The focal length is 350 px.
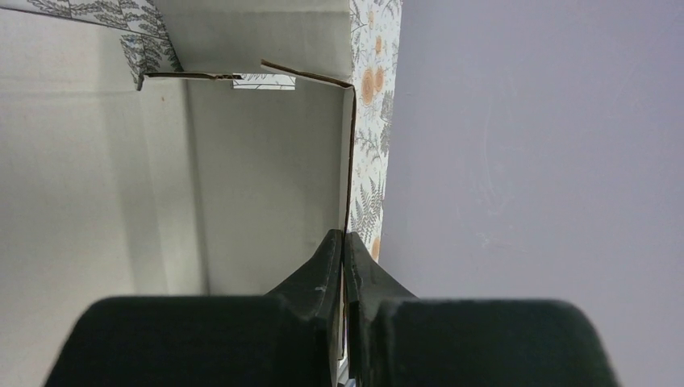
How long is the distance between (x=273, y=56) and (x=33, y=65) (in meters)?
0.08

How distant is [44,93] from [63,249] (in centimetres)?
5.3

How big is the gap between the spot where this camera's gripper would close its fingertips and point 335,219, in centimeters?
2.1

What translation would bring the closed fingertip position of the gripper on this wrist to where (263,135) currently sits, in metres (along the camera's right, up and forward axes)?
(-0.037, 0.047, 0.013)

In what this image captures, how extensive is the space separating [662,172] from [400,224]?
353 millimetres

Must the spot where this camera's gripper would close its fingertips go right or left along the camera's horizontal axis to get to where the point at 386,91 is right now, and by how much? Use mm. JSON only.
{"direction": "right", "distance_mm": 55}

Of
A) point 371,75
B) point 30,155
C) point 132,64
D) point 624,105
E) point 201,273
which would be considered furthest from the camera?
point 624,105

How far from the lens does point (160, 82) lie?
14.9 cm

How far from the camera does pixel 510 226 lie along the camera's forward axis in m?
0.52

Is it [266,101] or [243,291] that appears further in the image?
[243,291]

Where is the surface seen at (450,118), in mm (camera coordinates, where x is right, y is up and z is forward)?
(157, 118, 519)

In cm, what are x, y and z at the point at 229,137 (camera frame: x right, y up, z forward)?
(-5.6, 2.9, 16.7)

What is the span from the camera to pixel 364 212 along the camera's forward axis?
443mm

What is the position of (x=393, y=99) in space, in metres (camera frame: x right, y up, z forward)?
(0.067, 0.137, 0.488)

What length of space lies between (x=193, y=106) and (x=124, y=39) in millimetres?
39

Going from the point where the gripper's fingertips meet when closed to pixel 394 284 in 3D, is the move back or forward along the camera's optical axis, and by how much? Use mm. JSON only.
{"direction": "back", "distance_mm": 61}

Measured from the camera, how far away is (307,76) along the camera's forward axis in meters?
0.14

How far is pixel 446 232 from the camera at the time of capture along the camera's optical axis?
0.56m

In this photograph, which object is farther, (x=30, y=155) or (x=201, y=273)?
(x=201, y=273)

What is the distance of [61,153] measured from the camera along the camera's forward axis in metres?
0.12

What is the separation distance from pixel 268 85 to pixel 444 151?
0.42m

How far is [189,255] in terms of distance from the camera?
179 mm

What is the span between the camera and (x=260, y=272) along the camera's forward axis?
0.19 meters

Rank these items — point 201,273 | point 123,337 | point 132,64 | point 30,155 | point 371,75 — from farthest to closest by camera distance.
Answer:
1. point 371,75
2. point 201,273
3. point 132,64
4. point 30,155
5. point 123,337

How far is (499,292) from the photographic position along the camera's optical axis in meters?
0.55

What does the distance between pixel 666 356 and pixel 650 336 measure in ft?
0.11
